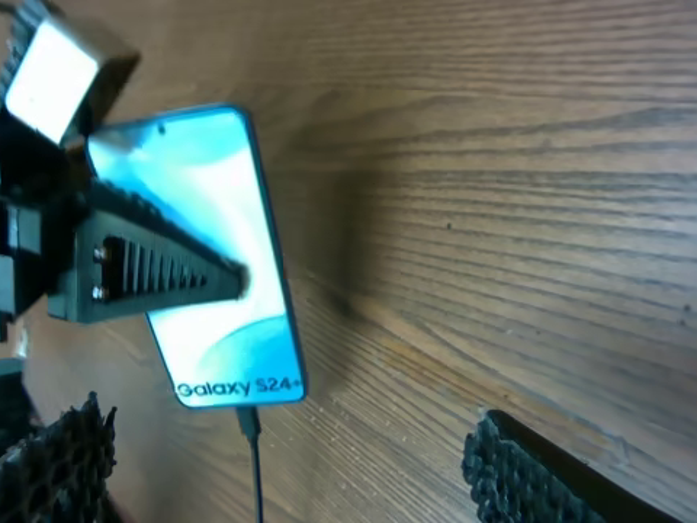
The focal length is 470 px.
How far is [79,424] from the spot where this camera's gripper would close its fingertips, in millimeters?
41

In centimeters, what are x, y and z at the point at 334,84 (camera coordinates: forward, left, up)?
(30.8, 1.0, 11.6)

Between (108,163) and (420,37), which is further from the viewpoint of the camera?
(420,37)

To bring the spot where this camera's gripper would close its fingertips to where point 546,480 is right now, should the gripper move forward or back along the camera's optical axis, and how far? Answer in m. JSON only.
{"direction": "back", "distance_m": 0.020}

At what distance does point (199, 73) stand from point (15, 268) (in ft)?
0.990

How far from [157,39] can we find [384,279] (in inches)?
15.04

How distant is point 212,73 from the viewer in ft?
1.323

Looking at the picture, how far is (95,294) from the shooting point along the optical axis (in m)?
0.202

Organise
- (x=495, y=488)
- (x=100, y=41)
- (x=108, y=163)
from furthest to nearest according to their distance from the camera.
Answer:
(x=108, y=163) > (x=100, y=41) > (x=495, y=488)

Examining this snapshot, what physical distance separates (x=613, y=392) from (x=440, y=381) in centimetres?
7.9

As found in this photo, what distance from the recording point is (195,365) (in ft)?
0.787

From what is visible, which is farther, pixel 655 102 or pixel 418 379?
pixel 418 379

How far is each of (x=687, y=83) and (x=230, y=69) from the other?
313 millimetres

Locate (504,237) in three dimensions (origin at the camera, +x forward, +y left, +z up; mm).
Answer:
(234, -74, 12)

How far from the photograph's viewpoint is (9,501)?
0.187 feet

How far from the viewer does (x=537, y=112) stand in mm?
226

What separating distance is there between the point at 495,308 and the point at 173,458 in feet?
1.135

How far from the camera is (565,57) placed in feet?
0.718

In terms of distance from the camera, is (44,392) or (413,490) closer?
(413,490)

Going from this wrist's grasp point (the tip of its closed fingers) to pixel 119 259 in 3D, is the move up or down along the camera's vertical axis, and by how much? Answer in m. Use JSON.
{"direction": "up", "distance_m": 0.035}

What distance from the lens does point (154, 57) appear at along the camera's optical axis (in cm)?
47.6

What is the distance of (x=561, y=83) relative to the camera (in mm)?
220

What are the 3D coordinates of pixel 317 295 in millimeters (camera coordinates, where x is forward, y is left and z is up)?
(314, 22, -23)

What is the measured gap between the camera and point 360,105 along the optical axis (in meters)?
0.294

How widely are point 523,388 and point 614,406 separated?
1.44 inches

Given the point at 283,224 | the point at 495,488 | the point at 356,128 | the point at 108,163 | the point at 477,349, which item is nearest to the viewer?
the point at 495,488

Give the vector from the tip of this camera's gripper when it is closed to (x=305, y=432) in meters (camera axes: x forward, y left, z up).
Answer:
(0.223, 0.020, -0.081)
